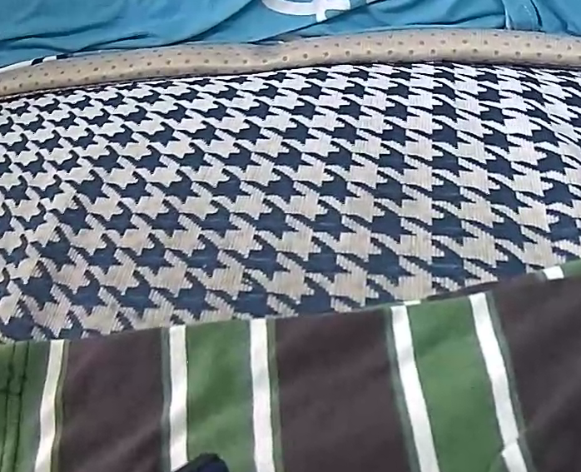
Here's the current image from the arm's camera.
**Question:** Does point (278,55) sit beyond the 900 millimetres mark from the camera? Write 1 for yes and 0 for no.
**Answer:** 0

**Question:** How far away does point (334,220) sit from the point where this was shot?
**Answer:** about 263 millimetres

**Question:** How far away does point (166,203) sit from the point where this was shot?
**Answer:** about 288 millimetres

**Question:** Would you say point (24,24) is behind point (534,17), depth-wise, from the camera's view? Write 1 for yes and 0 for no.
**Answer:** 1

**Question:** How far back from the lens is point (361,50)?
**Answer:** about 372 millimetres

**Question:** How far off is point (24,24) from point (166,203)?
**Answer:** about 254 millimetres

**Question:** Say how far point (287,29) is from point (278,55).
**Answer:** about 25 millimetres

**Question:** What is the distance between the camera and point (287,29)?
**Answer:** about 395 millimetres

